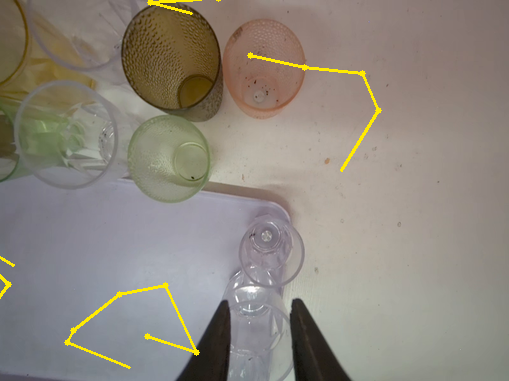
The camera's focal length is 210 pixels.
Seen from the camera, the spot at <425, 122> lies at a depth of 0.281 m.
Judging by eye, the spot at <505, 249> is 0.302 m from the camera.
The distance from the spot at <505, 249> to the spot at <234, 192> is 0.402 m.
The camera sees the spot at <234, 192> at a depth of 0.279 m.
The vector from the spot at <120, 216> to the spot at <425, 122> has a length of 0.421 m.
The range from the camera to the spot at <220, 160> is 0.276 m.
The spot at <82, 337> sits 0.289 m from the camera.
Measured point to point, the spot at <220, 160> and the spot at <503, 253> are 0.425 m apart.
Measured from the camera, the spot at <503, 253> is 0.303 m away.
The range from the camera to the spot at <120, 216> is 0.281 m.
